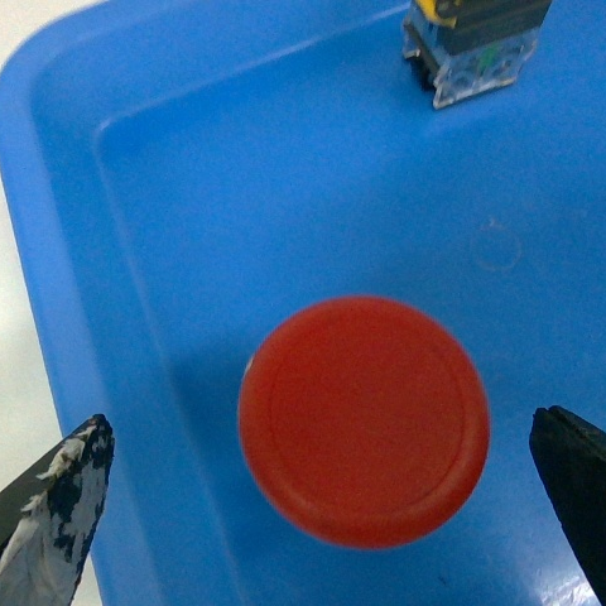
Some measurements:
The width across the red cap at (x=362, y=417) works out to 0.04 meters.
